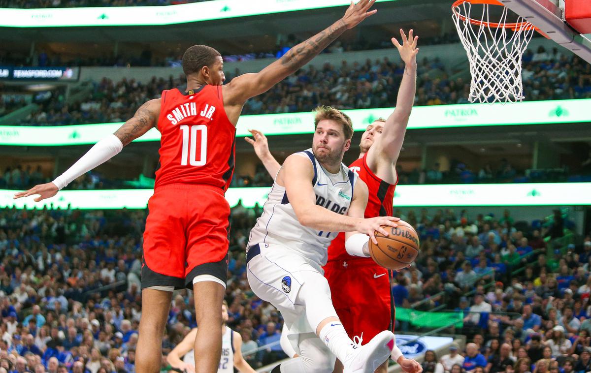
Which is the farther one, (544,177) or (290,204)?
(544,177)

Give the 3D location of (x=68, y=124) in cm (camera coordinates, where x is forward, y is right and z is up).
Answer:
(2614, -874, 239)

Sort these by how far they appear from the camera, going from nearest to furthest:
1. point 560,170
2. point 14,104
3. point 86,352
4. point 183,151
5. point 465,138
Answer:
1. point 183,151
2. point 86,352
3. point 560,170
4. point 465,138
5. point 14,104

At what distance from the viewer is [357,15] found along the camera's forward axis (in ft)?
14.1

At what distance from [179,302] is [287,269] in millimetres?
10548

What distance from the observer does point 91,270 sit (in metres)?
18.5

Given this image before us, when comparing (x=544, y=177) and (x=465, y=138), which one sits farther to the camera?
(x=465, y=138)

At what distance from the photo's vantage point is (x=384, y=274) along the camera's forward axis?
16.6 ft

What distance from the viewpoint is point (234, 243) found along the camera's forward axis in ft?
62.4

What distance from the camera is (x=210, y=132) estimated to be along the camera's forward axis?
4262 millimetres

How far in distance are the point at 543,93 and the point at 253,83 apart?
16643 mm

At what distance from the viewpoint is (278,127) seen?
22844 millimetres

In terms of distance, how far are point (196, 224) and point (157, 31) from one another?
27.7 metres

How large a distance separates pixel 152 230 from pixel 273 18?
24730mm

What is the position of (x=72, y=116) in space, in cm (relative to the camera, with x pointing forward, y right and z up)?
(2652, -869, 272)

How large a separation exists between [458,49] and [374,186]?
19.8 m

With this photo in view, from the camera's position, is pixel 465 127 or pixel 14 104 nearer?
pixel 465 127

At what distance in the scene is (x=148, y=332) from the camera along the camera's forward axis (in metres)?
3.95

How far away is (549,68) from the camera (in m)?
19.8

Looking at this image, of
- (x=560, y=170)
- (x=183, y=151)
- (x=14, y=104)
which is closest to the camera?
(x=183, y=151)

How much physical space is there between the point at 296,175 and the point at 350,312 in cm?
122

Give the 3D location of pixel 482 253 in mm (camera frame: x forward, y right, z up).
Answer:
(15023, 4140, -1474)

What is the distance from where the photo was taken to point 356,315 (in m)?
4.89
